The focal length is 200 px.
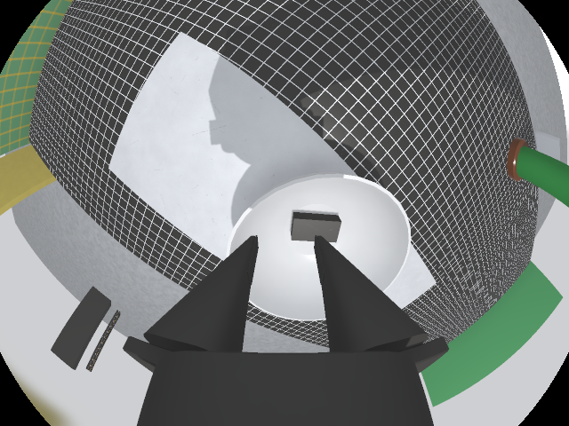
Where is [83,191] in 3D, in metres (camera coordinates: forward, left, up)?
(0.218, 0.359, 0.039)

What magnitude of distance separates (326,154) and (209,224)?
170 mm

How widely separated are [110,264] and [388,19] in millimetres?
2558

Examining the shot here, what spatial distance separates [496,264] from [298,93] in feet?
2.251

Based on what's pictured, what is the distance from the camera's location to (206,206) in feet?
0.772

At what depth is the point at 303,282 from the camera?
261 mm

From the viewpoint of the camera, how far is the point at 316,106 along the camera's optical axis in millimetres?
184

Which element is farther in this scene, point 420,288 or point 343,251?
point 420,288

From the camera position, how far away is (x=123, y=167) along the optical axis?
206mm

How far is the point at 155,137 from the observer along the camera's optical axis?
19.2 centimetres

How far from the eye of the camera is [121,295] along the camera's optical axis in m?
1.761

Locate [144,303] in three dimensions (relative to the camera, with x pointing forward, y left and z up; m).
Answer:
(1.780, 1.689, -1.099)

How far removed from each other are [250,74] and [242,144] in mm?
78

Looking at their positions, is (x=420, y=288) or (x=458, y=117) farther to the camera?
(x=420, y=288)

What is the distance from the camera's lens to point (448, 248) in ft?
0.912

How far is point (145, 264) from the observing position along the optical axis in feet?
4.820

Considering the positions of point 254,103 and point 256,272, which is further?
point 256,272
